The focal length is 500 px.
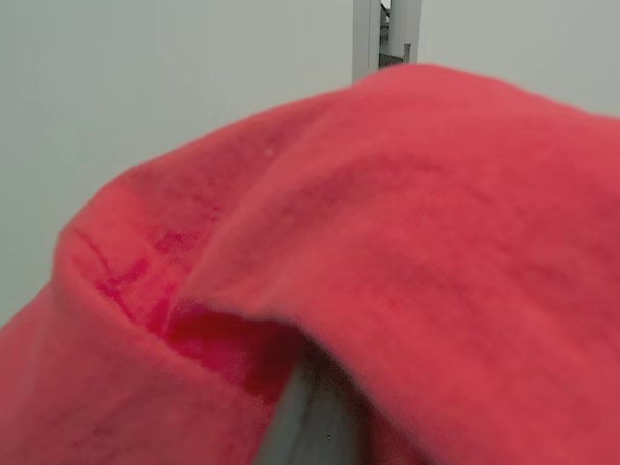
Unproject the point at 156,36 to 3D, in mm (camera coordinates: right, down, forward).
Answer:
(-161, -208, 544)

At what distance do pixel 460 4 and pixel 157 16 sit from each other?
13.40 inches

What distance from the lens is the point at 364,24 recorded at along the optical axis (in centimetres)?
55.9

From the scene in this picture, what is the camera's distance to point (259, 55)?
22.22 inches

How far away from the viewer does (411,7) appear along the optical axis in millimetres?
557

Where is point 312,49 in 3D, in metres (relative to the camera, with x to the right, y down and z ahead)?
(0.002, -0.211, 0.566)

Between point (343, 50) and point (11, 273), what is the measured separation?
47.8 cm

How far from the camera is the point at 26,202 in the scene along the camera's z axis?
617mm

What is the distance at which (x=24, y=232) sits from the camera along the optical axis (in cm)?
63.4

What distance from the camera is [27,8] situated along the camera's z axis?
0.521 meters

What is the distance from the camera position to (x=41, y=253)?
2.124ft

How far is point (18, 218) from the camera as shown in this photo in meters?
0.625

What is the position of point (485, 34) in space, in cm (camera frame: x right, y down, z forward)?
(21.5, -24.8, 57.7)

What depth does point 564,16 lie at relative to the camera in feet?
1.882

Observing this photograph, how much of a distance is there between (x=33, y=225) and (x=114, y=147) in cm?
13.8
